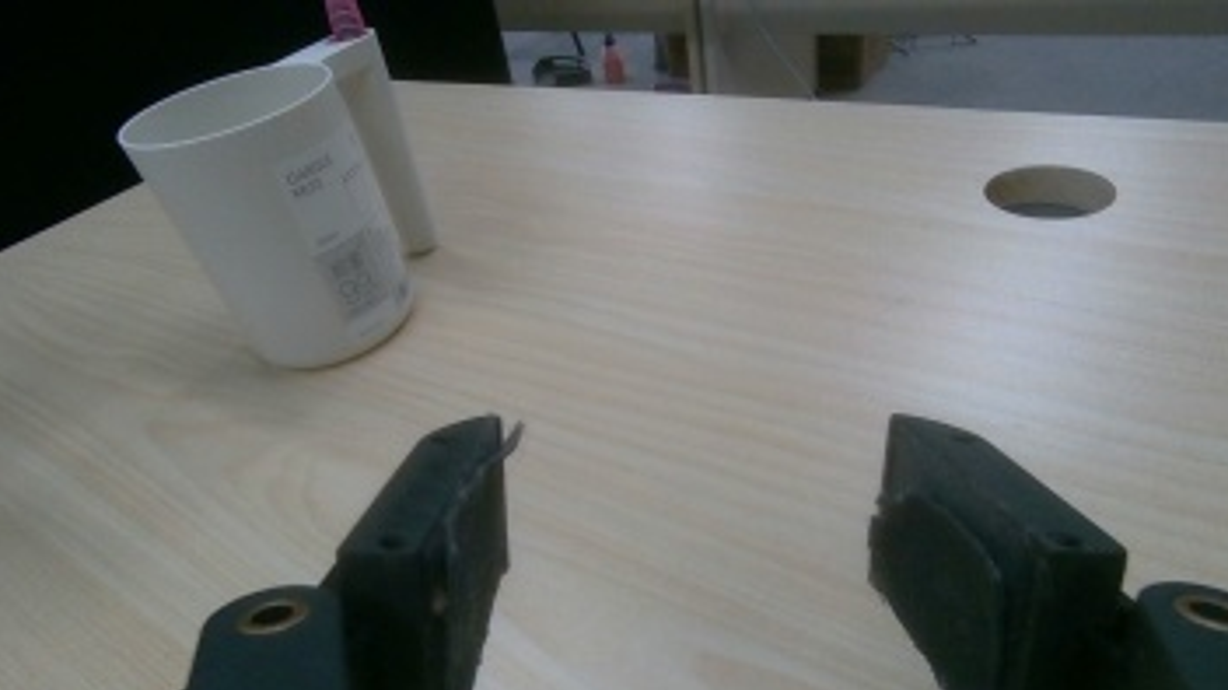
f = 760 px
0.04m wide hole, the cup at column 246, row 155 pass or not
no

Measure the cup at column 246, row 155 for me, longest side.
0.117m

